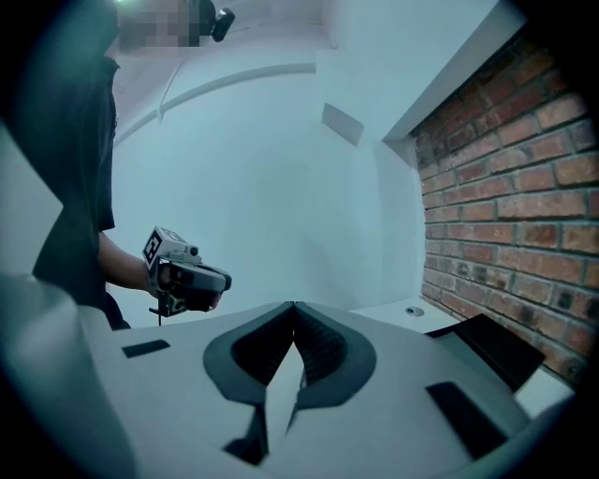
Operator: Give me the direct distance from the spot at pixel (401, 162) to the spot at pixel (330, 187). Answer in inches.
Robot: About 13.2 in, straight-line.
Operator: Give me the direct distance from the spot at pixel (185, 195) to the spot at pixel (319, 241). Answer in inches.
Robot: About 31.6 in, straight-line.
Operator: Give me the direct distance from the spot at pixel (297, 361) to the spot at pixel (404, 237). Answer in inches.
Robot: About 22.1 in, straight-line.
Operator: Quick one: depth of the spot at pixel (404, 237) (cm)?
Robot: About 48.7 cm from the camera.
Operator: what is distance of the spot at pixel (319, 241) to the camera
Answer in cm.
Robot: The spot at pixel (319, 241) sits about 66.5 cm away.
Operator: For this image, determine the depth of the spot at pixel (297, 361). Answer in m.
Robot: I'd estimate 0.267 m.
